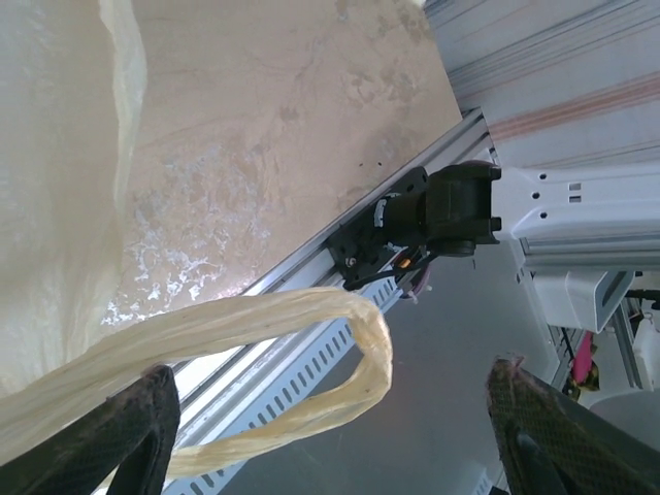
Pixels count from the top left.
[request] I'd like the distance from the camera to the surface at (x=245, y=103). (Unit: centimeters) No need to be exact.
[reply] 39 cm.
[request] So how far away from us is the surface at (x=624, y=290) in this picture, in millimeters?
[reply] 778 mm.
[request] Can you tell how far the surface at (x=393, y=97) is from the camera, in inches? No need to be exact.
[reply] 21 in.
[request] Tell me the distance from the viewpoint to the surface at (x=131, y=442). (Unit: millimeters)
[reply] 73 mm.
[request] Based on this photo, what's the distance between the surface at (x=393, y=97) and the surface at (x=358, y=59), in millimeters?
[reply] 70 mm.
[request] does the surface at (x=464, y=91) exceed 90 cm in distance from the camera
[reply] No.
